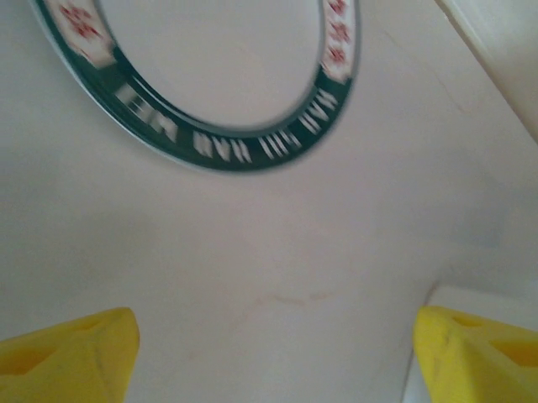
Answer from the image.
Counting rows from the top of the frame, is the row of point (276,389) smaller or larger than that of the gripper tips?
The row number is larger for point (276,389).
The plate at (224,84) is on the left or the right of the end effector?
My answer: left.
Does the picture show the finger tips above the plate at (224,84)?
No.
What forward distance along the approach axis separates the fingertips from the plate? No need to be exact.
4 inches along the approach axis.
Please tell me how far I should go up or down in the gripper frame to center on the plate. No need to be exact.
You need 2 inches up.
